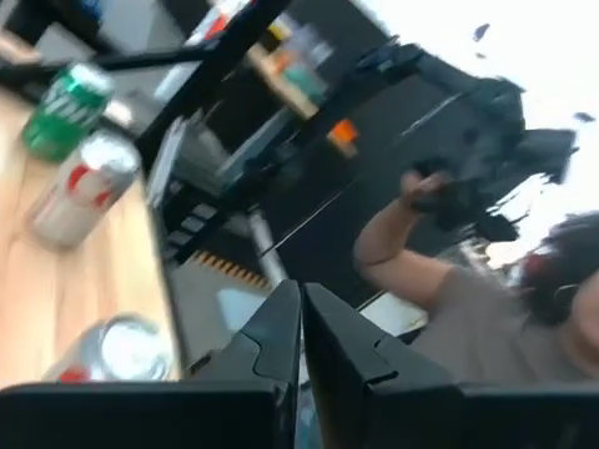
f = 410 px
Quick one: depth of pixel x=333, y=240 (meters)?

roughly 2.742 meters

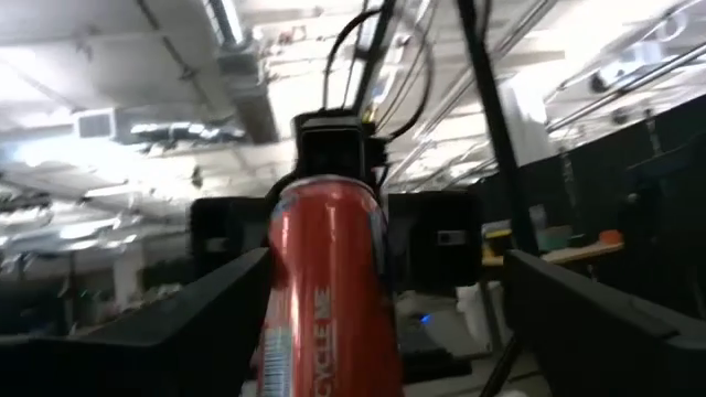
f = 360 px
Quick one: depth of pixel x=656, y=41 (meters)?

roughly 3.431 meters

